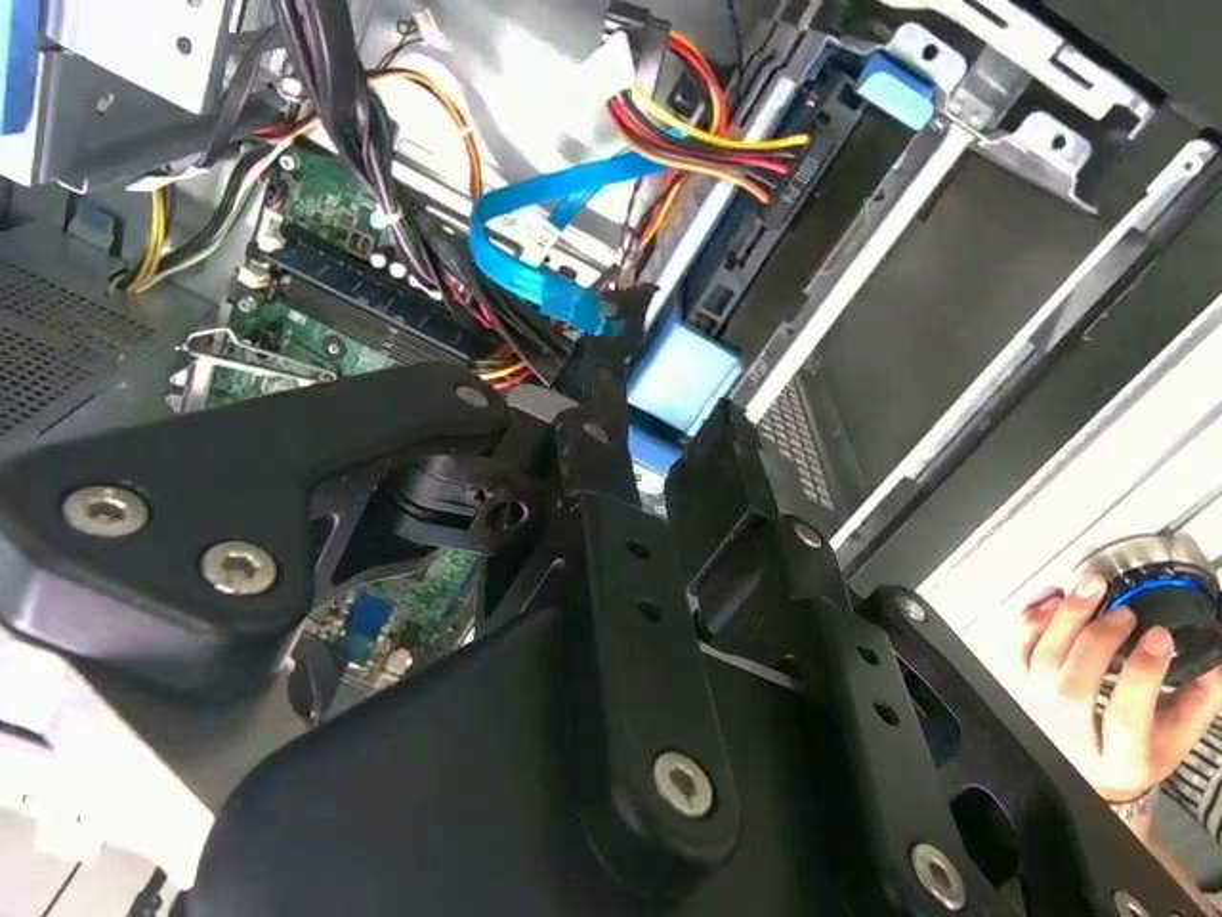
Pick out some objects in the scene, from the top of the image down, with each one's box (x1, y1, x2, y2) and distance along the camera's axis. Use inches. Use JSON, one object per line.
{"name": "black cable bundle", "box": [271, 0, 441, 290], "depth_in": 7.8}
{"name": "black cable bundle", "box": [197, 27, 279, 168], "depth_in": 9.2}
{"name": "multicolored power cable", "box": [609, 31, 810, 250], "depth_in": 7.0}
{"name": "green motherboard", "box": [281, 149, 393, 258], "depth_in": 12.8}
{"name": "black cable bundle", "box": [158, 149, 265, 273], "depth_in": 12.9}
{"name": "black cable bundle", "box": [424, 218, 571, 384], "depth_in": 11.1}

